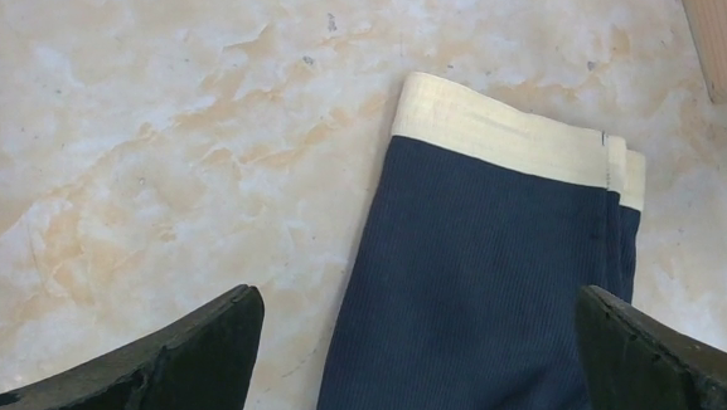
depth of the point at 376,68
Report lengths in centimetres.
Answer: approximately 29.7 centimetres
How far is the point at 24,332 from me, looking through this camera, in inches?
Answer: approximately 9.8 inches
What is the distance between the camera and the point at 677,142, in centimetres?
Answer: approximately 31.6 centimetres
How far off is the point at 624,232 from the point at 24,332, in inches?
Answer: approximately 11.7 inches
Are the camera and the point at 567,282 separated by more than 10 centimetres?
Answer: yep
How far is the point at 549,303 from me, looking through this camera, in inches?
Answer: approximately 10.7 inches
